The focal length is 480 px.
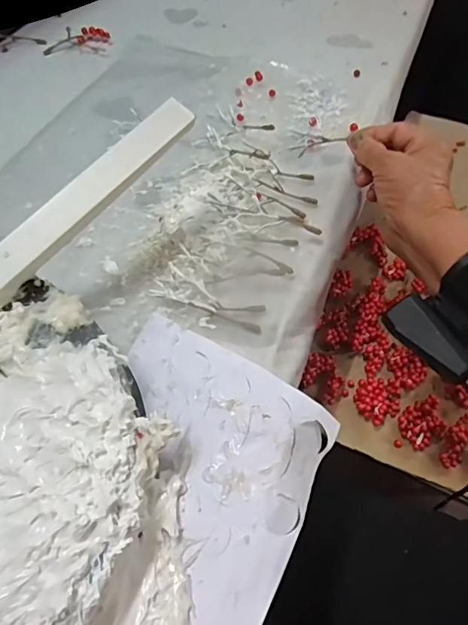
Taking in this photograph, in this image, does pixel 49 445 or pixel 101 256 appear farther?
pixel 101 256

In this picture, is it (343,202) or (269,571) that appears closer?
(269,571)

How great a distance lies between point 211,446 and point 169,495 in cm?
3.6

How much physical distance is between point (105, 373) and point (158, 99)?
0.369 m

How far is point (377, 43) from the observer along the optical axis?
58.7 cm

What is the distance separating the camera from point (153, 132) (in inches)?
12.83

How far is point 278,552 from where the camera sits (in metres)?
0.255

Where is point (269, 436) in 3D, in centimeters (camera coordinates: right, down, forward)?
(2.1, 7.3, 28.7)

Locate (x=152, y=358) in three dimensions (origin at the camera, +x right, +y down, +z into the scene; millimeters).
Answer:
(-54, 30, 319)

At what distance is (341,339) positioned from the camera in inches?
22.76

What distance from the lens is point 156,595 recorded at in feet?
0.799

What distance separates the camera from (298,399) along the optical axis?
0.309 meters

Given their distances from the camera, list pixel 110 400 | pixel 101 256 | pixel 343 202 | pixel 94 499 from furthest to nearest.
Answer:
pixel 343 202
pixel 101 256
pixel 110 400
pixel 94 499

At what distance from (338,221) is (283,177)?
0.223 ft

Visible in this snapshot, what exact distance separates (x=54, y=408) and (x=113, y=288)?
135 millimetres

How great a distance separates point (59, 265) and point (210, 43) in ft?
1.223

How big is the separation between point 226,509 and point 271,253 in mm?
203

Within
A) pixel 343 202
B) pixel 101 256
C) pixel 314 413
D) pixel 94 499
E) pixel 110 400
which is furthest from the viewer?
pixel 343 202

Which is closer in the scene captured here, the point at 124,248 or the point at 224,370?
the point at 224,370

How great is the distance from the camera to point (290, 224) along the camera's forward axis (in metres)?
0.405

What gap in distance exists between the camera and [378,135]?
1.382 ft

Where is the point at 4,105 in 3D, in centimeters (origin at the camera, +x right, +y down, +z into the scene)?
(-25.2, -22.7, 53.3)

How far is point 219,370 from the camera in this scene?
310 mm
